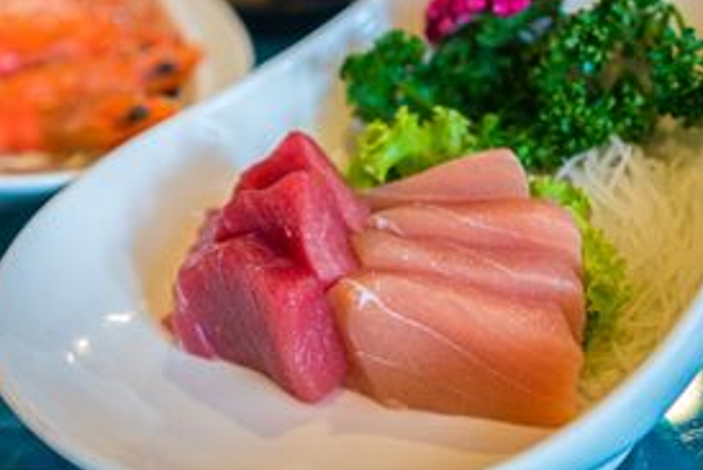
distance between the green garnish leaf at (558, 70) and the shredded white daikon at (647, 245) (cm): 5.5
